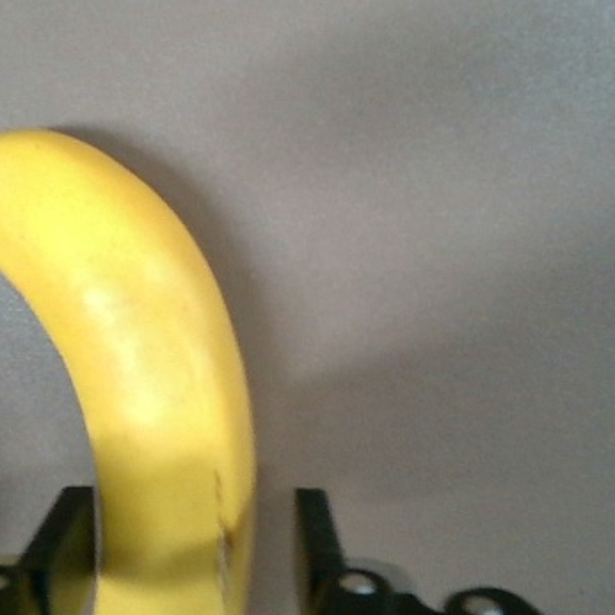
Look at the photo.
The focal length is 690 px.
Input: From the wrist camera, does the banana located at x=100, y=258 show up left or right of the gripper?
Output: left
